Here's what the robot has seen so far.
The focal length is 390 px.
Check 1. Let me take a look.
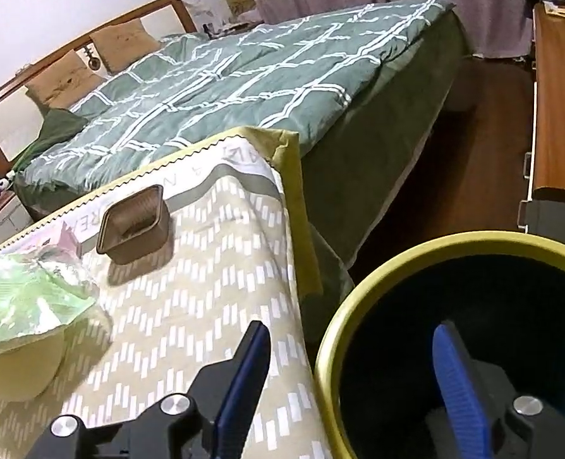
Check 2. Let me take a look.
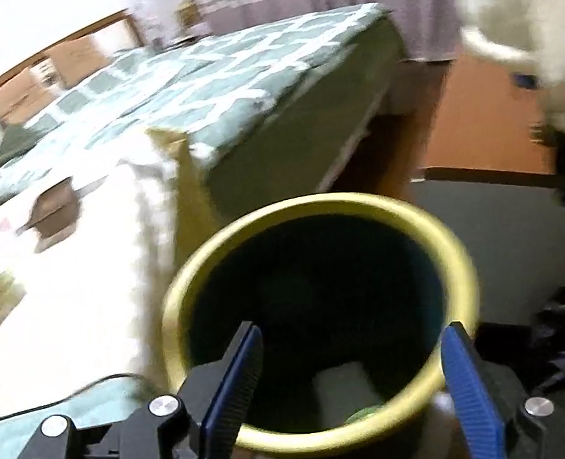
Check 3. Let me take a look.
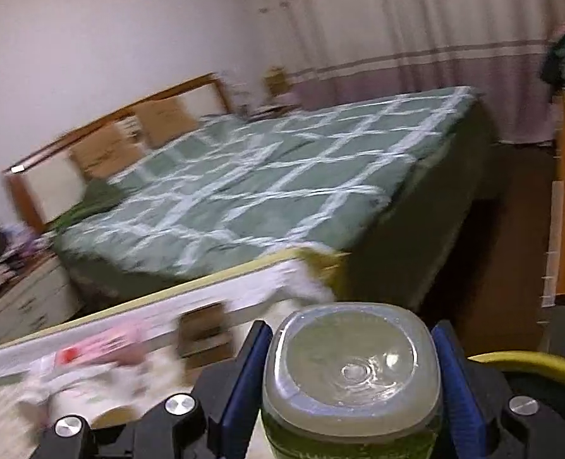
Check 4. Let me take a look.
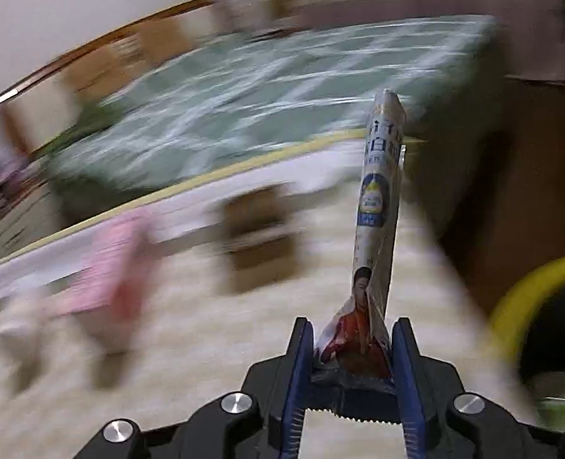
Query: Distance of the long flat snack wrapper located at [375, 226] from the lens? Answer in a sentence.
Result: I'd say 0.12 meters.
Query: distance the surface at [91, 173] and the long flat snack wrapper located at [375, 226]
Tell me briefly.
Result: Somewhere around 1.45 meters.
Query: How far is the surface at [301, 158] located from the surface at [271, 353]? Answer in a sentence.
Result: It comes to 0.21 meters.
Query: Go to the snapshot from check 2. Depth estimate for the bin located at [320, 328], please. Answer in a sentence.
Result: I'd estimate 0.41 meters.
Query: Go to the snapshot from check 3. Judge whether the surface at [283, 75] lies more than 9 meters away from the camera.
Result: no
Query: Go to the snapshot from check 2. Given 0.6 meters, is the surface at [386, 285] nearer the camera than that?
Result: yes
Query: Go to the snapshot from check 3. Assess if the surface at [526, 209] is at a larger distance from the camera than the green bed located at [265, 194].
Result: yes
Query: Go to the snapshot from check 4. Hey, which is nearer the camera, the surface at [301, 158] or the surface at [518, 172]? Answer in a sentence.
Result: The nearer one is the surface at [301, 158].
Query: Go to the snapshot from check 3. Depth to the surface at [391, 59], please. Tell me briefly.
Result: Roughly 2.75 meters.
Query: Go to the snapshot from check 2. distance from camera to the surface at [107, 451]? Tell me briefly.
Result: Close to 0.07 meters.
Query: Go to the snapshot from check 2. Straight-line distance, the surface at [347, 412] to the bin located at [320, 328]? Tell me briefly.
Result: Looks like 0.11 meters.
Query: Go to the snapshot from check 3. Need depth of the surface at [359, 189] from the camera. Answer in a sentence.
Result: Its depth is about 1.04 meters.
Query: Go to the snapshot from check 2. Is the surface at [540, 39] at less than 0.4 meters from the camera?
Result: yes
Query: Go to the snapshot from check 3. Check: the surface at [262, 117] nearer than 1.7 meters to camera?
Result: no
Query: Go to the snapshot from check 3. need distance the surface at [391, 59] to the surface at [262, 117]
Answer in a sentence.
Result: I'd say 1.18 meters.
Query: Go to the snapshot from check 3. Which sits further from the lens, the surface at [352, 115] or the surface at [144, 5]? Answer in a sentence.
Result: The surface at [144, 5] is the farther one.
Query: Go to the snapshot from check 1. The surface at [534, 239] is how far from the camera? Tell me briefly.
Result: 0.25 meters, roughly.
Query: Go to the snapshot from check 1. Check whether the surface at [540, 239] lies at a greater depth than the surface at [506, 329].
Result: no
